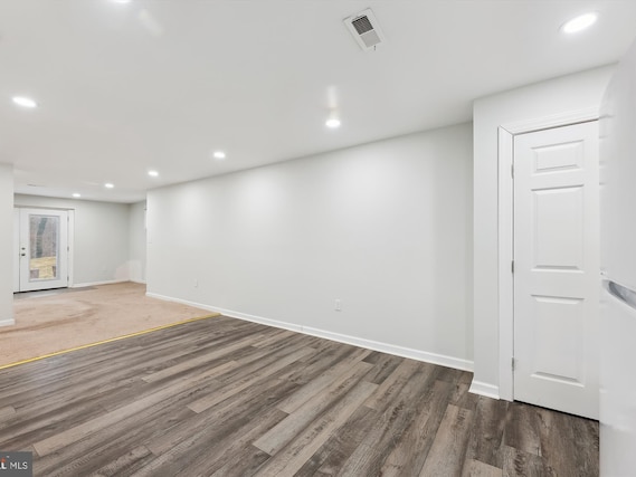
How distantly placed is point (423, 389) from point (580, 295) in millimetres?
1387

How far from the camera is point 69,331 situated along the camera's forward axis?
4.01 m

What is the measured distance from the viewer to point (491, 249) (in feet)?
7.93

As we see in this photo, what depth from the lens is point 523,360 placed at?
89.4 inches

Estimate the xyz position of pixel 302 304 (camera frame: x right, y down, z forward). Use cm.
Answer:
(-23, 93, 407)

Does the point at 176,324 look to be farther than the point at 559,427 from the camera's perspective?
Yes

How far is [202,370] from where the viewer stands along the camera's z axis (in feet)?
9.32

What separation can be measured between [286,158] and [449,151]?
7.08 feet

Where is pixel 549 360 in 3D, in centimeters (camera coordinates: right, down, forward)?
(173, 91, 219)

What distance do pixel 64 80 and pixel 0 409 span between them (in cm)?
251

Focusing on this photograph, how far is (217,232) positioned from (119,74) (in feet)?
11.0

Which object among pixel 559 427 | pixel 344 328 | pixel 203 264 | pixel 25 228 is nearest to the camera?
pixel 559 427

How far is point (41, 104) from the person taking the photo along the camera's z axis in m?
2.42

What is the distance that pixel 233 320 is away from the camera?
15.4ft

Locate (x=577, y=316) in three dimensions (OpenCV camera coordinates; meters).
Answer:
(1.86, 0.56, 2.11)

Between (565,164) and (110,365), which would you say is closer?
(565,164)

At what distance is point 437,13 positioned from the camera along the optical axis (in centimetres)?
155

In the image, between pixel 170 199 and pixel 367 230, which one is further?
pixel 170 199

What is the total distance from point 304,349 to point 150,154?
3307 millimetres

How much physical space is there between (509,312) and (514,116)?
155cm

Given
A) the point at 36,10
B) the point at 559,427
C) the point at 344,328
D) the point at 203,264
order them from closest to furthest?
the point at 36,10
the point at 559,427
the point at 344,328
the point at 203,264

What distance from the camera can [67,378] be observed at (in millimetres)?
2640

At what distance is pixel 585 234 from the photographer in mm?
2083
